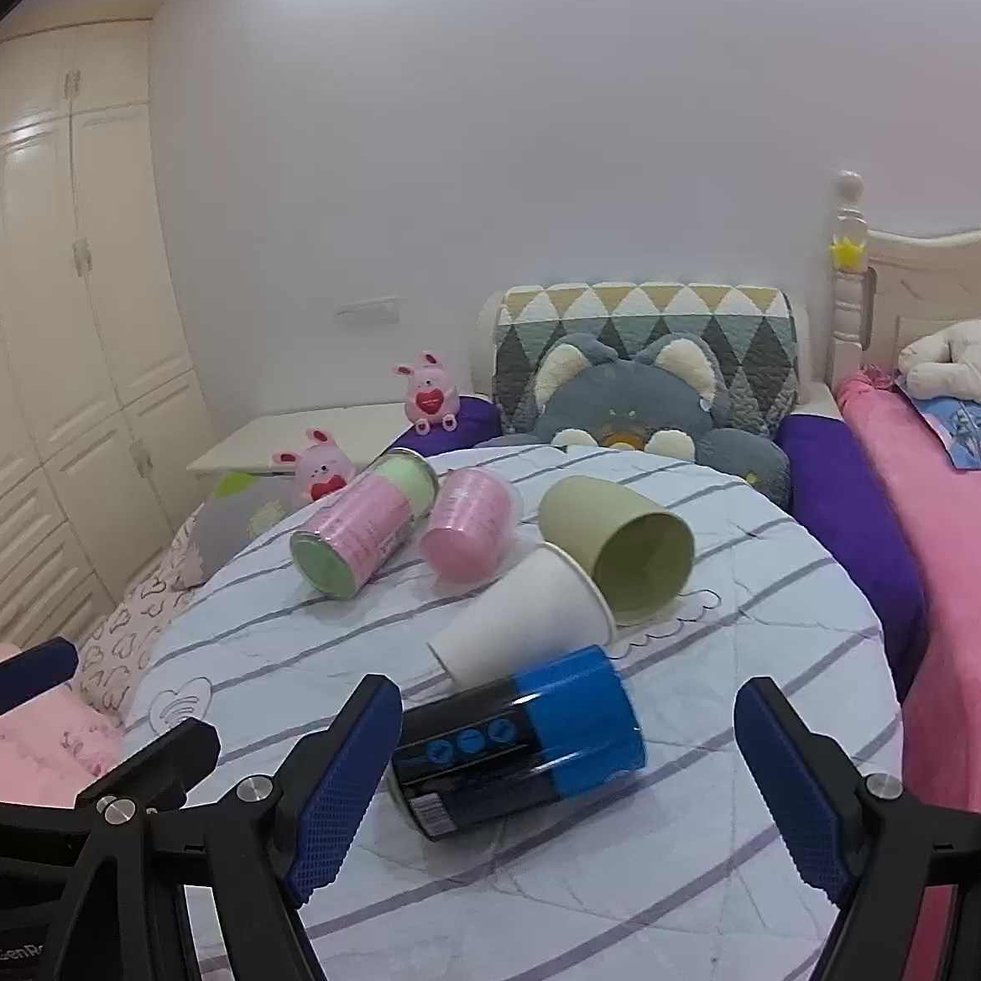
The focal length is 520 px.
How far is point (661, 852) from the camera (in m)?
0.200
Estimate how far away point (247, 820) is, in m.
0.063
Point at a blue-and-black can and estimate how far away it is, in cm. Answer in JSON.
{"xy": [545, 734], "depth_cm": 20.1}
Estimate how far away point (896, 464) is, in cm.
74.6
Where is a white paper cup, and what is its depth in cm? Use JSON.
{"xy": [545, 609], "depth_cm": 26.3}
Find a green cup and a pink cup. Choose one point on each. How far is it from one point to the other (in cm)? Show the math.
Green cup: pixel (601, 518), depth: about 30.5 cm
Pink cup: pixel (471, 529), depth: about 35.2 cm
Gap across the image: about 8.6 cm
Depth gap = 35.2 - 30.5 = 4.7 cm
Straight-line distance = sqrt(gap across the image^2 + depth gap^2) = sqrt(8.6^2 + 4.7^2) = 9.8 cm
